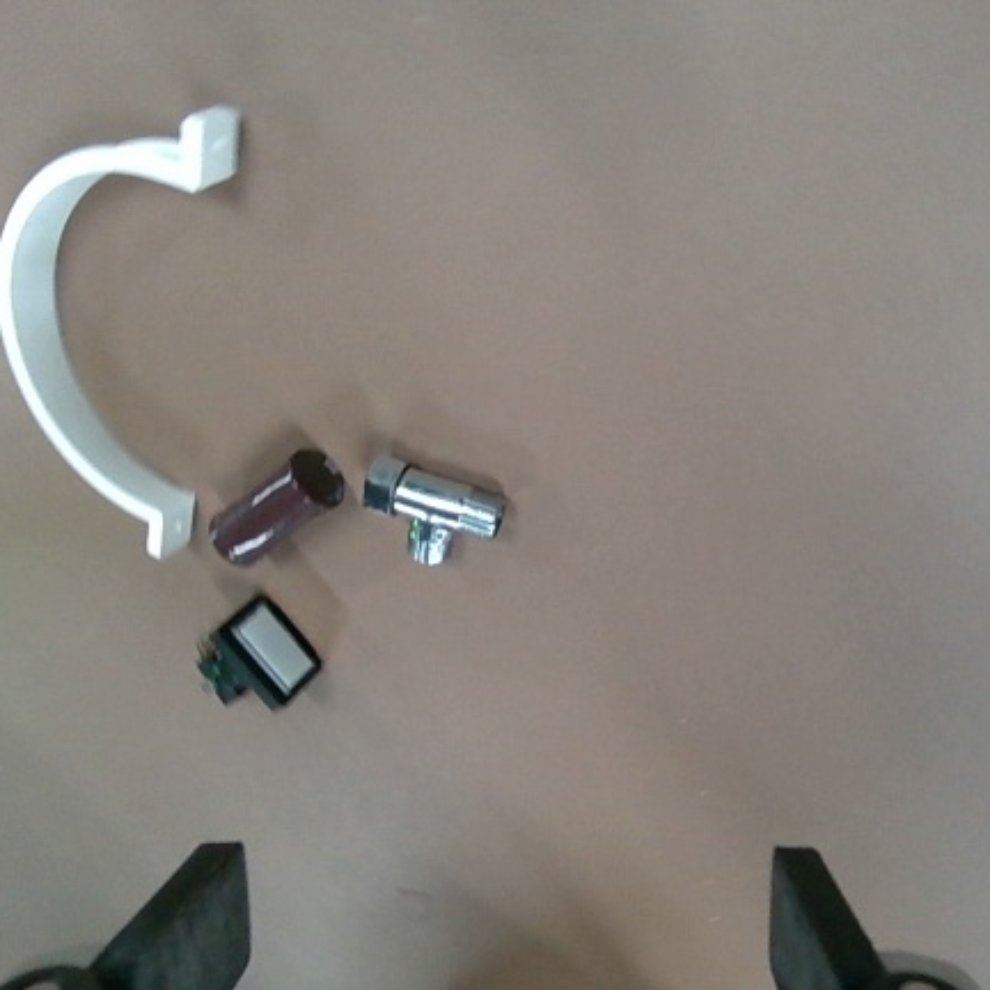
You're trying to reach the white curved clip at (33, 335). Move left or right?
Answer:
left
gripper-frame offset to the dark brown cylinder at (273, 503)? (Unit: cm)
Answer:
left: 11.5 centimeters, up: 6.7 centimeters, forward: 22.3 centimeters
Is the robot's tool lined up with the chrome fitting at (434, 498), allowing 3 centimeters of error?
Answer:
no
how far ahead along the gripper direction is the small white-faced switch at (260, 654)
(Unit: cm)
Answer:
~26.0 centimeters
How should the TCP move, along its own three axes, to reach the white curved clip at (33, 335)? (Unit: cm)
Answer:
left: 22.5 centimeters, up: 14.1 centimeters, forward: 23.8 centimeters
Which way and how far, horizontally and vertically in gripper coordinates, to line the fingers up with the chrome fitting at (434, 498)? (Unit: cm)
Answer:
left: 4.4 centimeters, up: 6.9 centimeters
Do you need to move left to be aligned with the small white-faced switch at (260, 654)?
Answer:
yes
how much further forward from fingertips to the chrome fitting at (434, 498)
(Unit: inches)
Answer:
~8.3 inches
